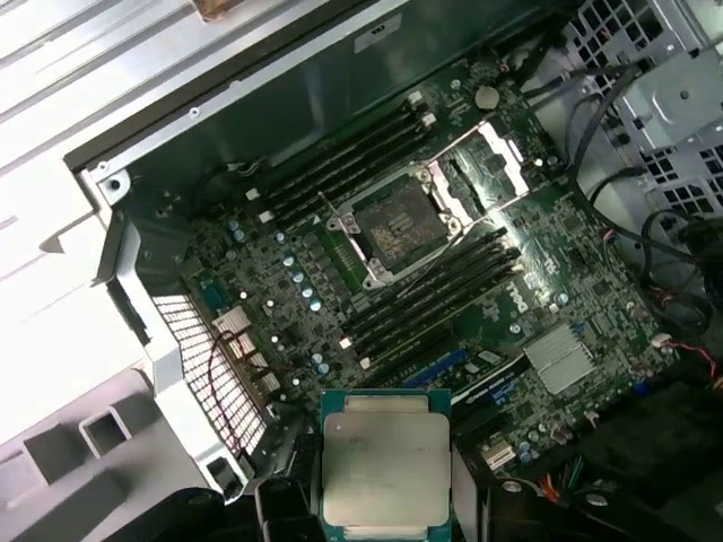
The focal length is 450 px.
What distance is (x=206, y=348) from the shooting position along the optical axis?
0.962 ft

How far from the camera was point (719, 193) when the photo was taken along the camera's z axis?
32.5 cm

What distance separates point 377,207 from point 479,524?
0.274m

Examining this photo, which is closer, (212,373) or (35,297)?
(212,373)

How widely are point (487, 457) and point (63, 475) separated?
0.343 metres

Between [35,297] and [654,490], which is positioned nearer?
[654,490]

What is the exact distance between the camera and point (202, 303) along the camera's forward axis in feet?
1.101

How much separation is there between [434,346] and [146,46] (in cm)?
34.9

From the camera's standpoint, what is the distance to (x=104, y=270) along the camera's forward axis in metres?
0.215

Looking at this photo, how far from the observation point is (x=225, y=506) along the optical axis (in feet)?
0.345

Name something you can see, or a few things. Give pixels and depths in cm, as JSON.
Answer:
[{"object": "cpu", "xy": [385, 470], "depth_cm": 14.8}, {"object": "socket", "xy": [399, 220], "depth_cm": 36.0}]

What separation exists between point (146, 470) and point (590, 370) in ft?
1.215

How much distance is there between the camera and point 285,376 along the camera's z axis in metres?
0.353

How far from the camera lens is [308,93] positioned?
27.7cm

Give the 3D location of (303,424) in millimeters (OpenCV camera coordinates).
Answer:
(-41, 110, 332)

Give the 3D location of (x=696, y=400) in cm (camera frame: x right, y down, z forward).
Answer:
(23.4, 8.6, 30.7)

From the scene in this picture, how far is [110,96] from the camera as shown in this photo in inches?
14.86

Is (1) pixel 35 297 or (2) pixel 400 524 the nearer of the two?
(2) pixel 400 524
